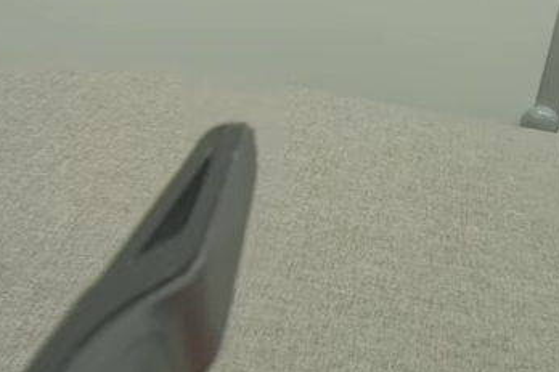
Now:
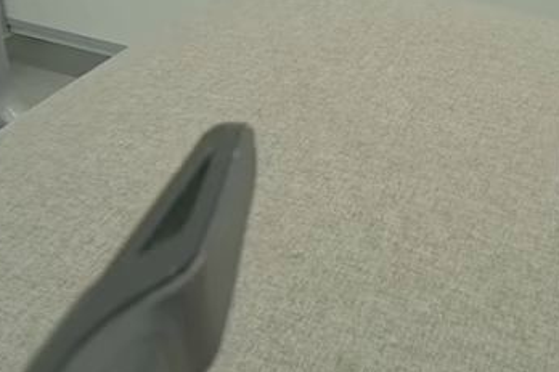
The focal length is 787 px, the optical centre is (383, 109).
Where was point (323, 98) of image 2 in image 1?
out of view
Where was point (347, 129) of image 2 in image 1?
out of view
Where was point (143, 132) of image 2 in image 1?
out of view
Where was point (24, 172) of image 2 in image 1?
out of view
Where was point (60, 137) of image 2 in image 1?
out of view
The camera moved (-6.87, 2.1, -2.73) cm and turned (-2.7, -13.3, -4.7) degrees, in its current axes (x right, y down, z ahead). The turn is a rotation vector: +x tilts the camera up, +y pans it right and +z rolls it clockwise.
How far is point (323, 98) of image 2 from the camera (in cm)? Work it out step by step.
Same point in image 1: out of view, so can't triangulate
Depth by eye ≈ 40.6 cm
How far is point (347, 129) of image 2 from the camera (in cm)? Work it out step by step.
Same point in image 1: out of view, so can't triangulate
Depth by eye ≈ 38.2 cm
